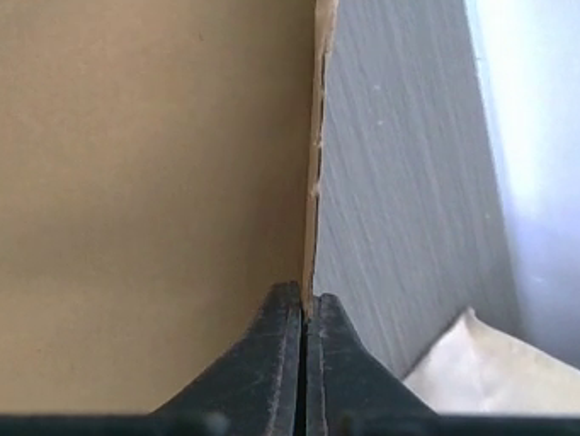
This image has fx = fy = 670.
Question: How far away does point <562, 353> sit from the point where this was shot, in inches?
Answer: That's 22.8 in.

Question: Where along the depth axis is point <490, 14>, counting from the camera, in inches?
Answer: About 18.3 in from the camera.

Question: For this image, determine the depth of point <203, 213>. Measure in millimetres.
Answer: Roughly 186 mm.

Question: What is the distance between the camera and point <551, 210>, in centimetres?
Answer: That's 51.8 cm.

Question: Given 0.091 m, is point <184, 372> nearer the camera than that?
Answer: No

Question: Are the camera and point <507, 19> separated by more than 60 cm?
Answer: No

